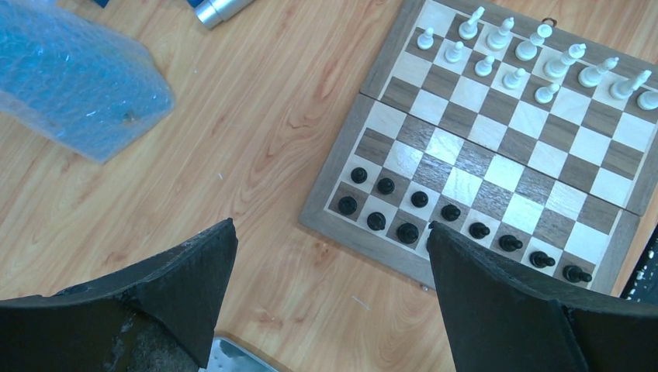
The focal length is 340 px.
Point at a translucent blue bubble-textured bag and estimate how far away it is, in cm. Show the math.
Position in the image: (85, 91)
Edge pixels: (45, 136), (100, 26)
Size in the image = √((100 − 45)² + (136 − 26)²) = 123 px
True size ≈ 11.3 cm
Distance from the camera = focal length × true size ÷ size in the image = 340 × 11.3 ÷ 123 = 31.2 cm
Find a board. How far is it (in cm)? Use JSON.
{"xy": [540, 168], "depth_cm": 31.7}
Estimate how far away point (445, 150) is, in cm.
32.5
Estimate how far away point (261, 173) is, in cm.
36.2
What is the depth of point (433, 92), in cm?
33.2
